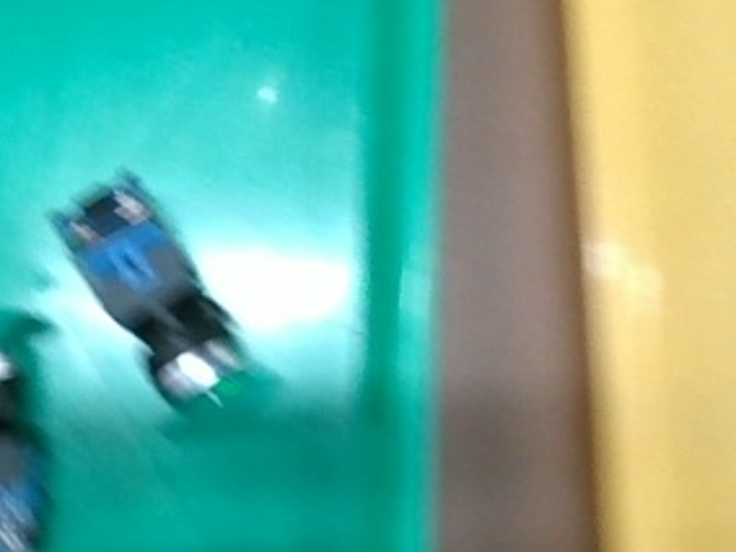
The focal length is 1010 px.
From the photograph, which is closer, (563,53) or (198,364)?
(198,364)

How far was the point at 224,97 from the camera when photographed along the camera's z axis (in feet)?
1.10

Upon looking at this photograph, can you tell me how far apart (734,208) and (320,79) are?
0.475 ft

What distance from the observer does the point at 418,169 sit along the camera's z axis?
1.039 feet

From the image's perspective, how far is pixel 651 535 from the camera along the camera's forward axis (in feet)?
1.04

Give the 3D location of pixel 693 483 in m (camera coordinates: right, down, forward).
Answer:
(0.105, 0.068, 0.337)

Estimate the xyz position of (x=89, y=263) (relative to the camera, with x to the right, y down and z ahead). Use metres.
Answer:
(-0.083, -0.004, 0.291)

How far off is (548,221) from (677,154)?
49 mm

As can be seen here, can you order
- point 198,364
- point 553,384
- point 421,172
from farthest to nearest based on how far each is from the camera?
point 553,384 → point 421,172 → point 198,364

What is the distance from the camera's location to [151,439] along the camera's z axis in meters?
0.33

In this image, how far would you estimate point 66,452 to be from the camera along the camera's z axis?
0.32 metres

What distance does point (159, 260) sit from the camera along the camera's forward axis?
29.0 cm

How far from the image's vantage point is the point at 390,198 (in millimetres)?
325

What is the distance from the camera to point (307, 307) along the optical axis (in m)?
0.33

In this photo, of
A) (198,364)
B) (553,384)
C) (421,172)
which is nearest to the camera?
(198,364)

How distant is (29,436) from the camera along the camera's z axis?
1.020 ft

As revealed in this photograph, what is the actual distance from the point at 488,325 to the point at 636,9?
0.389 ft

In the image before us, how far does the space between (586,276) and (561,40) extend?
0.08m

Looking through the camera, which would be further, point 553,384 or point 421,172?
point 553,384

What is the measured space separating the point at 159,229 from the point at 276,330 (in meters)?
0.06

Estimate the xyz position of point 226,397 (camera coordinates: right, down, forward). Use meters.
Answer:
(-0.047, 0.040, 0.329)

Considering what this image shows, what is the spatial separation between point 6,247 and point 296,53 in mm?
118

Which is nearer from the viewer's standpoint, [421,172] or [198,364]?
[198,364]
